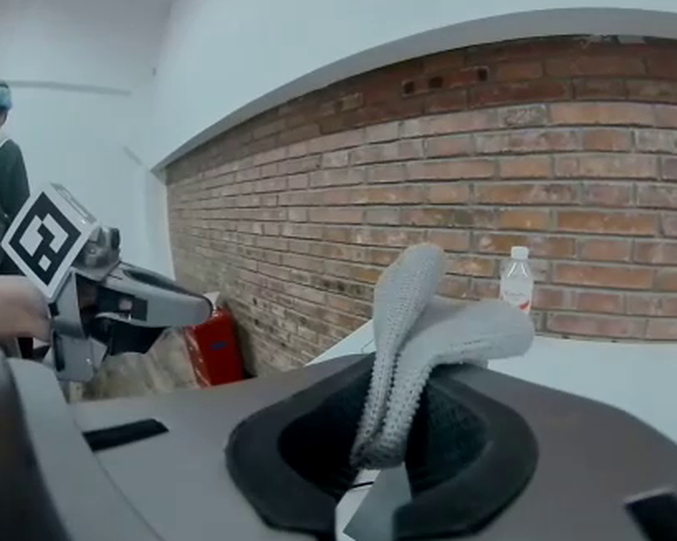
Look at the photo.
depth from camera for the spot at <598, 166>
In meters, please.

It's roughly 0.307 m from the lens.

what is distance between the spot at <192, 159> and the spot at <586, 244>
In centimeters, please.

Looks like 205.1 cm.

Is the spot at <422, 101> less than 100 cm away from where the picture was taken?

yes

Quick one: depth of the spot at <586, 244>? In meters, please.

0.364 m or so.

